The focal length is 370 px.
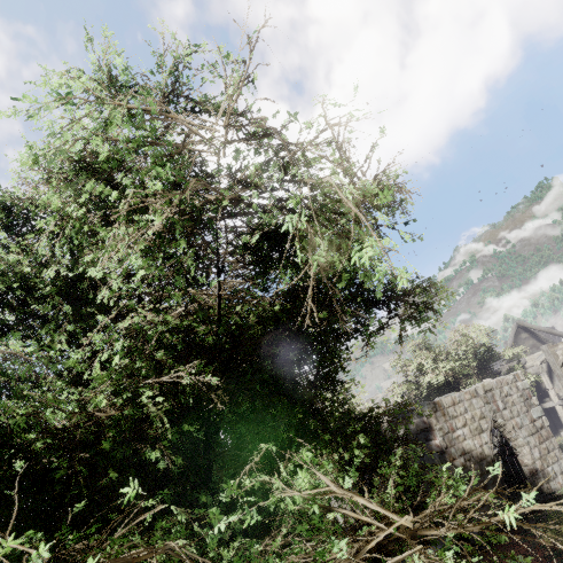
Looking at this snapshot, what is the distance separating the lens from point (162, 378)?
3987 mm

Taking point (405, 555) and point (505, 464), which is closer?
point (405, 555)

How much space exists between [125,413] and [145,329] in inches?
35.7

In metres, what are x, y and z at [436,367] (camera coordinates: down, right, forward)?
(5.53, 9.97, 22.57)

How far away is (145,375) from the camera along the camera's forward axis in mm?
4709

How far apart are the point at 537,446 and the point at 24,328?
56.4ft

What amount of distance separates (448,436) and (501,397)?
362 centimetres

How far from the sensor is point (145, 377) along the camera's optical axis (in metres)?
4.29

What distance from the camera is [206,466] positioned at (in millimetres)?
4850

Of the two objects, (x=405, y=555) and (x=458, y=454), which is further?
(x=458, y=454)

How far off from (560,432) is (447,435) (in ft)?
58.2

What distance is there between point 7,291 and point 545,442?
1805 cm

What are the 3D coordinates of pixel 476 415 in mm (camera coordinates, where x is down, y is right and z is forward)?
(5192, 7558, 13412)

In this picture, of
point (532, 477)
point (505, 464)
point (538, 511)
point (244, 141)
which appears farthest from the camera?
point (505, 464)

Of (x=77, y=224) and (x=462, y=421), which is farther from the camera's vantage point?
(x=462, y=421)

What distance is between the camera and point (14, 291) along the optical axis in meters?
5.17

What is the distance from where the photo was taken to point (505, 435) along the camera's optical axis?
1366cm

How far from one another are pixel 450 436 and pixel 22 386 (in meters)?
13.6

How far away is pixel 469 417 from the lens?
13252 millimetres

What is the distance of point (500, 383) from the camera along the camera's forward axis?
14645 millimetres

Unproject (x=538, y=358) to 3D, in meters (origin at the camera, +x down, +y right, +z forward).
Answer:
(5.09, 17.05, 22.82)

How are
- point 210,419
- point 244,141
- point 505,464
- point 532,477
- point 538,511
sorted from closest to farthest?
point 244,141
point 210,419
point 538,511
point 532,477
point 505,464

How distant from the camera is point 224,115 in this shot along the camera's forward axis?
197 inches
